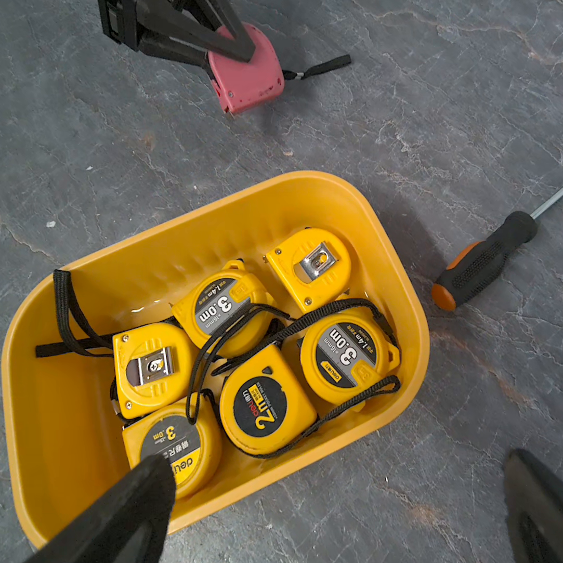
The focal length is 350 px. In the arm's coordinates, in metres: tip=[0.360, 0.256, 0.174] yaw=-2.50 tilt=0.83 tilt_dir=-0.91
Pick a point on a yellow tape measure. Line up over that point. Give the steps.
Yellow tape measure: pixel (156, 352)
Going straight down, the gripper lands at: (341, 448)
Offset right in the picture: about -0.128 m
Offset up in the picture: about 0.057 m
Picture right, in the arm's axes = (cos(yaw), sin(yaw)) = (cos(-2.50), sin(-2.50)) = (-0.801, -0.598)
Picture up, in the arm's axes = (-sin(yaw), cos(yaw)) = (0.598, -0.801)
Move = offset right * picture right + offset up * picture up = -0.128 * (-0.801, -0.598) + 0.057 * (0.598, -0.801) = (0.137, 0.031) m
New position = tip + move = (0.360, 0.256) + (0.137, 0.031) = (0.497, 0.287) m
Distance to move = sqrt(0.137^2 + 0.031^2) = 0.140 m
Lined up before moving (within 0.02 m)? 0.140 >= 0.02, so no
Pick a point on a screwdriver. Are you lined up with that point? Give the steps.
Screwdriver: pixel (474, 270)
Going straight down, the gripper lands at: (341, 448)
Offset right in the picture: about 0.097 m
Offset up in the picture: about 0.113 m
Picture right, in the arm's axes = (cos(yaw), sin(yaw)) = (cos(-2.50), sin(-2.50)) = (-0.801, -0.598)
Picture up, in the arm's axes = (-sin(yaw), cos(yaw)) = (0.598, -0.801)
Move = offset right * picture right + offset up * picture up = 0.097 * (-0.801, -0.598) + 0.113 * (0.598, -0.801) = (-0.010, -0.149) m
New position = tip + move = (0.360, 0.256) + (-0.010, -0.149) = (0.350, 0.107) m
Distance to move = sqrt((-0.010)^2 + (-0.149)^2) = 0.149 m
Lined up (within 0.02 m)? 0.149 >= 0.02, so no
